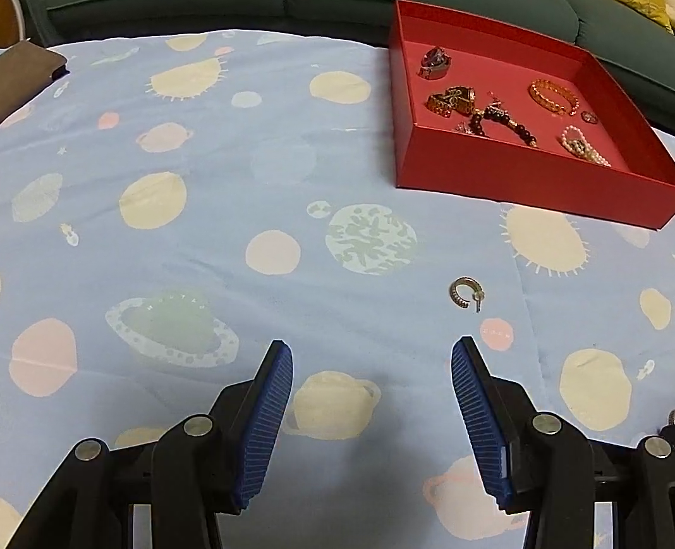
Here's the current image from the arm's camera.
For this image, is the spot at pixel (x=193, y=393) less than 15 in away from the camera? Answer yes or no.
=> yes
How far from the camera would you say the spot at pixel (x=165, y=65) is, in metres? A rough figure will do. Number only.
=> 0.30
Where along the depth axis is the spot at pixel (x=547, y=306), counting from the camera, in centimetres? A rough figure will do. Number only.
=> 20
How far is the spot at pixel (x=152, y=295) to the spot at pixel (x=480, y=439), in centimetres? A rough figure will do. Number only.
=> 17
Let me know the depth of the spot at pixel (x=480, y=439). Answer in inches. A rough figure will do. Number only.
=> 3
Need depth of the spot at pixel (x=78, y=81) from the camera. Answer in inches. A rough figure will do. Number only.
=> 11
